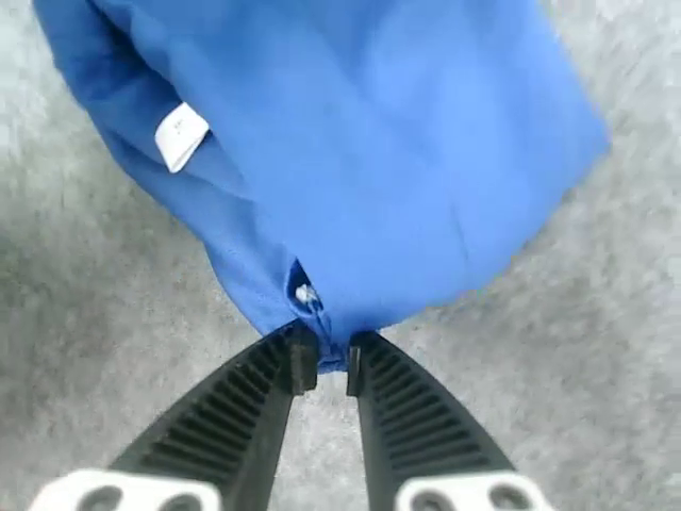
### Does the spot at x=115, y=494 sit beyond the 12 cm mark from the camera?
no

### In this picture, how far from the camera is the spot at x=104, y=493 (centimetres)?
7.1 cm

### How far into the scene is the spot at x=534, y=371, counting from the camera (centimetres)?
20.4 cm

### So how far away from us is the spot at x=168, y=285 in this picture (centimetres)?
19.0 cm

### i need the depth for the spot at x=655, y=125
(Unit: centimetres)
19.1 cm

